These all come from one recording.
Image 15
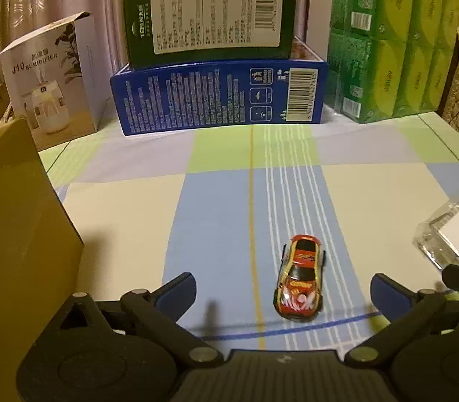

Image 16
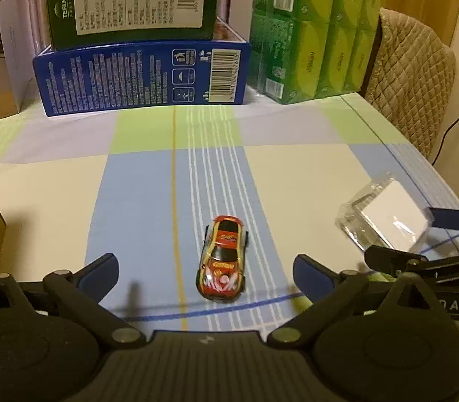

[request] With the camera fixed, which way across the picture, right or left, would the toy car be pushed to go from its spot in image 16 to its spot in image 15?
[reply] Right
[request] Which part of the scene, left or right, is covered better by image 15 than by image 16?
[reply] Left
